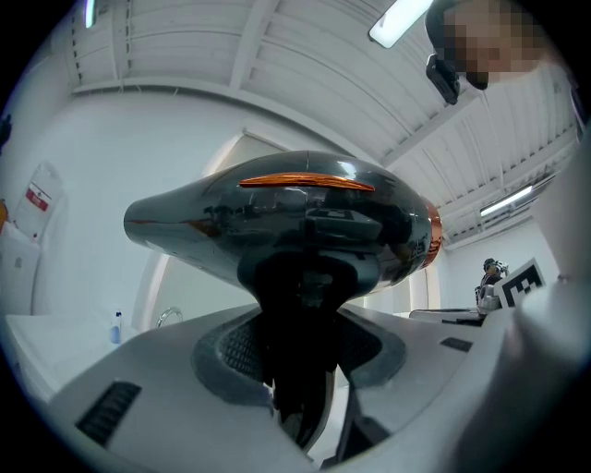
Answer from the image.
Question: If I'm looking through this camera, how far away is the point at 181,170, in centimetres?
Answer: 66.1 cm

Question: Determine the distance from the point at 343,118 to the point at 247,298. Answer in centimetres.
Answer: 180.0 cm

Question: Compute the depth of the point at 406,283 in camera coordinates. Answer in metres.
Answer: 1.650 m

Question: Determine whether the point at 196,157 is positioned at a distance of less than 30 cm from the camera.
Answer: no

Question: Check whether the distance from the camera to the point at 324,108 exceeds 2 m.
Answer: no

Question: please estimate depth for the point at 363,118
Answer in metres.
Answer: 1.116 m

